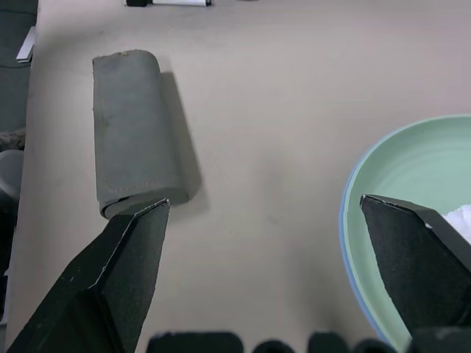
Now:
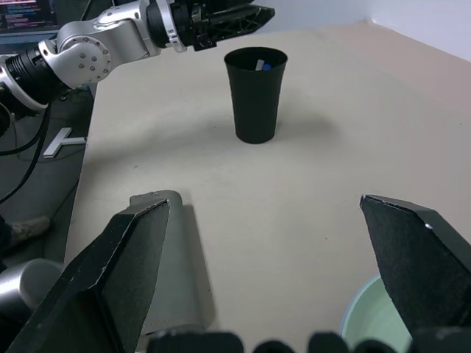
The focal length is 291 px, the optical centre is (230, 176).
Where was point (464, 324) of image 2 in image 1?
on the gripper
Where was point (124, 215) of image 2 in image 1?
on the gripper
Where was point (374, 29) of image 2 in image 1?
out of view
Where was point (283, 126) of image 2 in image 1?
out of view
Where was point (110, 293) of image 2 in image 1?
on the gripper
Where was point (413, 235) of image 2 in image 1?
on the gripper
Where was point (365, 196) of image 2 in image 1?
on the gripper
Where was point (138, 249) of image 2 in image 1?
on the gripper
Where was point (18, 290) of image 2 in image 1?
out of view
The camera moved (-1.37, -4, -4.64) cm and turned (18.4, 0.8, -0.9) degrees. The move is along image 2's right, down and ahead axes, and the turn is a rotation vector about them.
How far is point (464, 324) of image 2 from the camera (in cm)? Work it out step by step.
Same point in image 1: it moves with the camera, so can't triangulate
Depth: about 6.0 cm
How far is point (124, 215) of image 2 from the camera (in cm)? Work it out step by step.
Same point in image 1: it moves with the camera, so can't triangulate
Depth: about 7.8 cm
